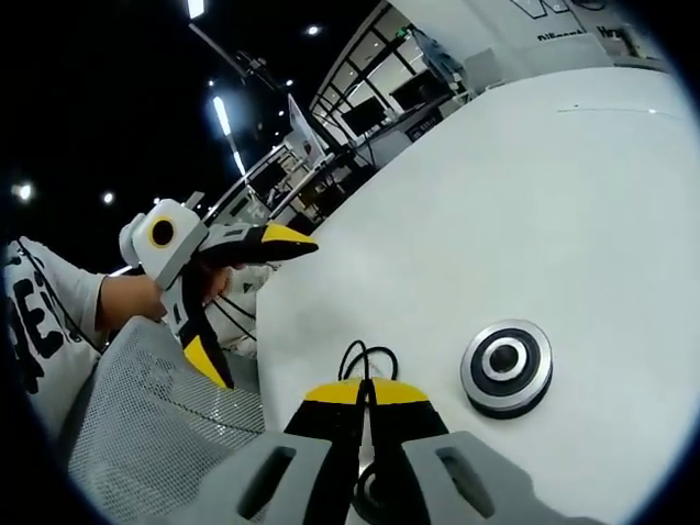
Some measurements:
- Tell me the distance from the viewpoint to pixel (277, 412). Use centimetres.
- About 17.2 centimetres
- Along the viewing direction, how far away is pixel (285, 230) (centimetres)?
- About 18.7 centimetres
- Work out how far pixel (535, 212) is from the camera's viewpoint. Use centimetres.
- About 13.5 centimetres
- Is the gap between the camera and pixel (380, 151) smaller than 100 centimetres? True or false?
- False
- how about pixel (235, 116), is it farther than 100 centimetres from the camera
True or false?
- True
